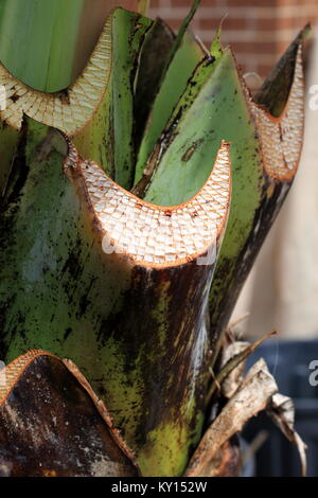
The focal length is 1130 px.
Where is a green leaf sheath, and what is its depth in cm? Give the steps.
Location: (258, 184)
Endpoints: (216, 353), (305, 29)
Apparent span = sqrt((305 - 216)**2 + (353 - 29)**2) = 336 px
Physical span ~ 22.1 cm
Depth = focal length * physical span / apparent span = 1130 * 22.1 / 336 = 74.3 cm
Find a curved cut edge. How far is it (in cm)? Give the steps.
Location: (155, 221)
Endpoints: (89, 207), (225, 224)
Apparent span = sqrt((225 - 89)**2 + (224 - 207)**2) = 137 px
Physical span ~ 7.6 cm
Depth = focal length * physical span / apparent span = 1130 * 7.6 / 137 = 62.7 cm
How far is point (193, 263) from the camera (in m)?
0.625
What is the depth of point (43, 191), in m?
0.635
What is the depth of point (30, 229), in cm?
64.4
